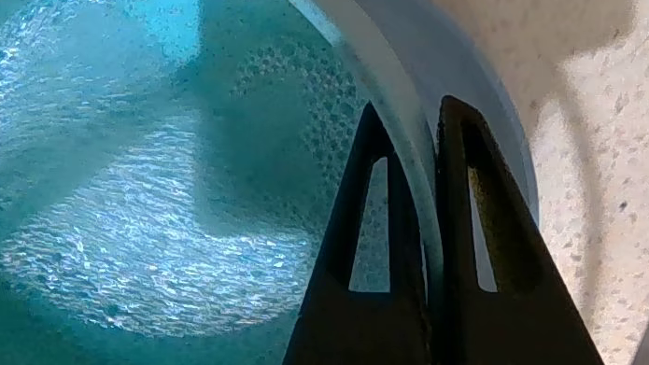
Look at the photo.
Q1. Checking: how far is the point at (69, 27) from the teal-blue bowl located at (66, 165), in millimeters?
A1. roughly 44mm

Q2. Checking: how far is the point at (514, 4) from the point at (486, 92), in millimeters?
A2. roughly 38mm

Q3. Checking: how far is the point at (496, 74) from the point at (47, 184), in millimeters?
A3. roughly 157mm

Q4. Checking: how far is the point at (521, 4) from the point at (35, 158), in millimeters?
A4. roughly 177mm

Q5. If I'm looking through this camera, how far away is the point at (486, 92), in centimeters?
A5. Roughly 21.3cm from the viewpoint.

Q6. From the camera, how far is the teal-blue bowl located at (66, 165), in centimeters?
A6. About 20.2cm.

